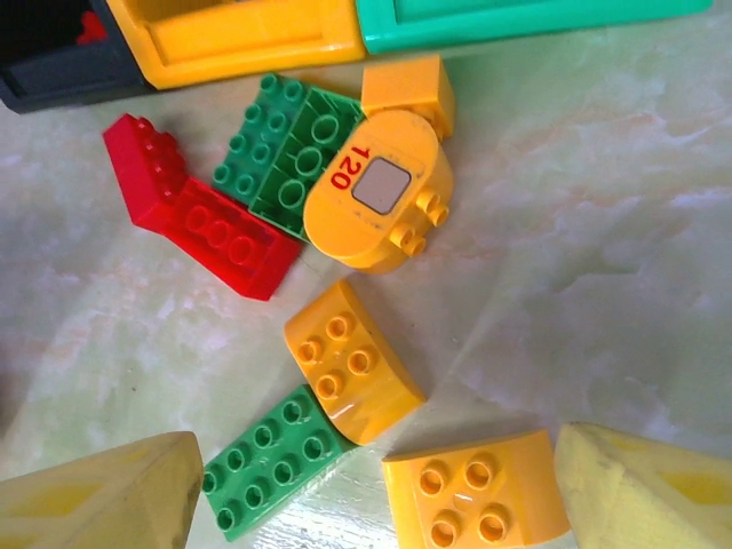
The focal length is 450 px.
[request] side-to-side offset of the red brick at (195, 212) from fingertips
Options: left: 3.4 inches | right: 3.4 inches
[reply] left: 3.4 inches
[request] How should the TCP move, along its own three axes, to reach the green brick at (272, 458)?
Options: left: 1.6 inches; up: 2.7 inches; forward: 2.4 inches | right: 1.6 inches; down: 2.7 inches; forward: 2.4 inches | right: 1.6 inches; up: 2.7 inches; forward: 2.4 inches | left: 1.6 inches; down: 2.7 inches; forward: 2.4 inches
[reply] left: 1.6 inches; down: 2.7 inches; forward: 2.4 inches
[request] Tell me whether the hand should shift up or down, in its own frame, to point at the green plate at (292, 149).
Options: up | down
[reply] up
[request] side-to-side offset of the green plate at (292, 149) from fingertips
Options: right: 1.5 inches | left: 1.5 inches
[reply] left: 1.5 inches
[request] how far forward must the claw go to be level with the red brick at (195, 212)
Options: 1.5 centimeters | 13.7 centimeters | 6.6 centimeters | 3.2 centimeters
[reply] 13.7 centimeters
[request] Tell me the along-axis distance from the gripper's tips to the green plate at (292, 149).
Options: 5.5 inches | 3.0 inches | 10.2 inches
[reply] 5.5 inches
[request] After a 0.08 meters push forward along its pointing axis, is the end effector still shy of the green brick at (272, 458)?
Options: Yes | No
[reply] No
